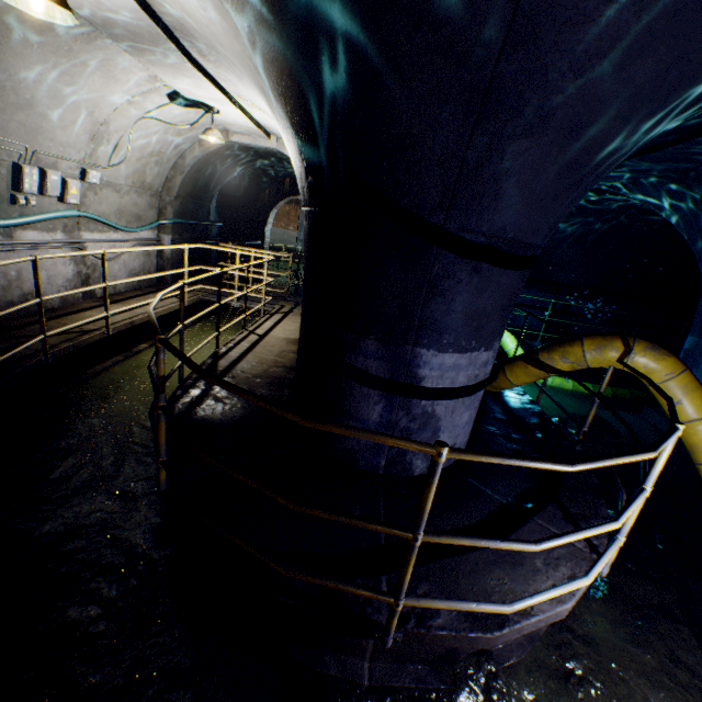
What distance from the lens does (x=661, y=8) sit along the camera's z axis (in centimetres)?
167

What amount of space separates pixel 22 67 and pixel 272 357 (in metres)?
4.68

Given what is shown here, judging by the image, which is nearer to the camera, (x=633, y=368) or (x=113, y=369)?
(x=633, y=368)

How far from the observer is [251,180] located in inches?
560

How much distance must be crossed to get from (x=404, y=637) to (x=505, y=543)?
87 cm

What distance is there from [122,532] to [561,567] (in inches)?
153

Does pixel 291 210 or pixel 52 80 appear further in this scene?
pixel 291 210

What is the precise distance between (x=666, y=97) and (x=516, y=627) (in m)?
3.40

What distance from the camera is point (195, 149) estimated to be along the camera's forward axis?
8.17m

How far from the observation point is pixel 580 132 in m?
2.19

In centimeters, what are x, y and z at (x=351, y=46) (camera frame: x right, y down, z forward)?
(0, -175, 202)

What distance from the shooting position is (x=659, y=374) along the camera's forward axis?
148 inches

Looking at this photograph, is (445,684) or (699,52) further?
(445,684)

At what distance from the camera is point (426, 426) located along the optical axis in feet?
10.5

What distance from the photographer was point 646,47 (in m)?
1.83

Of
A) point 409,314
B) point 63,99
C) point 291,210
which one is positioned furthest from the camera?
point 291,210

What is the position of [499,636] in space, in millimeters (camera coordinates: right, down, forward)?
(892, 1714, 2105)

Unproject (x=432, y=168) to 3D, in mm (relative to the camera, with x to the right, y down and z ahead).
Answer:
(535, -1196, 2299)

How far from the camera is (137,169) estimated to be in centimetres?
736

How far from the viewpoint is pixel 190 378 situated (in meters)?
4.50

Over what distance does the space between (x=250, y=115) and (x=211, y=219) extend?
5.48m

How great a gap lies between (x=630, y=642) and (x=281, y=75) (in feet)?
17.5

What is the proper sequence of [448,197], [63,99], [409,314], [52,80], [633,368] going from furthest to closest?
[63,99], [52,80], [633,368], [409,314], [448,197]
